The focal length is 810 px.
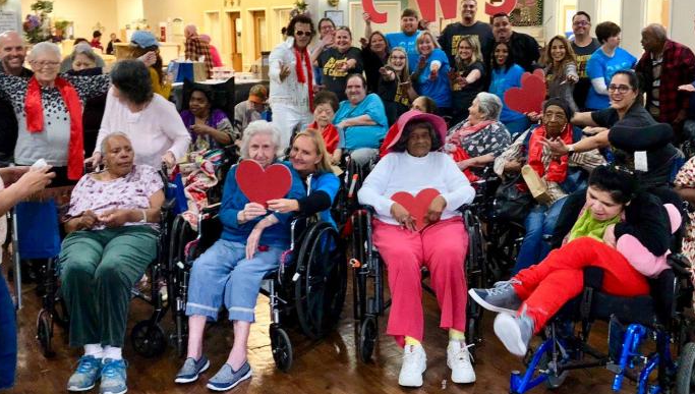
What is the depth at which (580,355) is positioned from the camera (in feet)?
10.1

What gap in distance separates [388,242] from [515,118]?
6.90 ft

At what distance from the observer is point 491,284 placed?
4.25 metres

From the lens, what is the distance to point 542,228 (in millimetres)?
3744

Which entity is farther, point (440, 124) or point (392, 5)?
point (392, 5)

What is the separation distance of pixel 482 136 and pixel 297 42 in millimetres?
1875

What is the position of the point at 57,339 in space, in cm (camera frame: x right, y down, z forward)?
(-133, 65, 375)

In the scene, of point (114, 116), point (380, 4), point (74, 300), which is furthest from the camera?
point (380, 4)

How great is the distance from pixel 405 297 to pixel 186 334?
101cm

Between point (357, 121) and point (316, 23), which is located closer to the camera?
point (357, 121)

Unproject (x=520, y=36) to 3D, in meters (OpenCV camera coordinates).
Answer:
(1.20, -1.12, 5.66)

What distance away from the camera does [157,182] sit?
11.7ft

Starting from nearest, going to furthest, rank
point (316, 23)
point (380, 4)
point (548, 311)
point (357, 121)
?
point (548, 311) < point (357, 121) < point (316, 23) < point (380, 4)

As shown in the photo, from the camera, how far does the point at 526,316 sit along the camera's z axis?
2.63 m

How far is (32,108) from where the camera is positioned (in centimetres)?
372

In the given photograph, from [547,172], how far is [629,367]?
4.59 ft

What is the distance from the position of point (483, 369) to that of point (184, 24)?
1317 centimetres

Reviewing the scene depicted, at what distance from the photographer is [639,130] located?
3077mm

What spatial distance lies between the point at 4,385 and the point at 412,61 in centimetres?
410

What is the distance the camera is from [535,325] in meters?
2.62

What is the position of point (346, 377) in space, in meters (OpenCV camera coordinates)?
(0.00, 0.72, 3.29)

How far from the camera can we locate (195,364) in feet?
10.7
